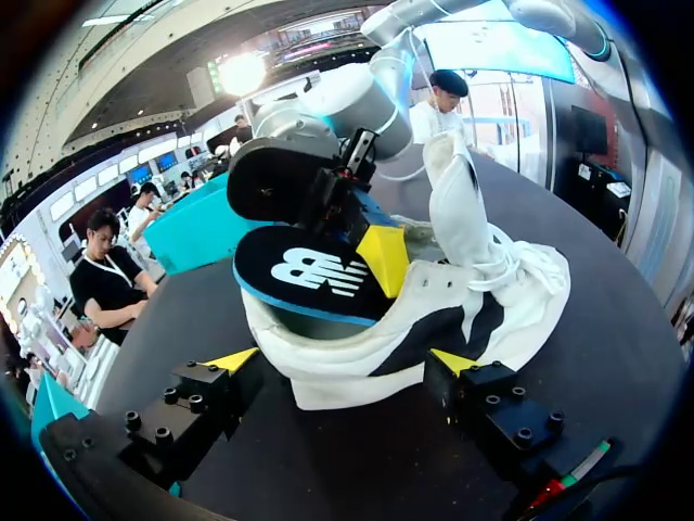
Point to the insole, then give the depth in cm. If it isn't there, say 'none'.
x=308, y=271, 11.5 centimetres
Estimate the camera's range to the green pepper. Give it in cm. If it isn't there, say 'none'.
none
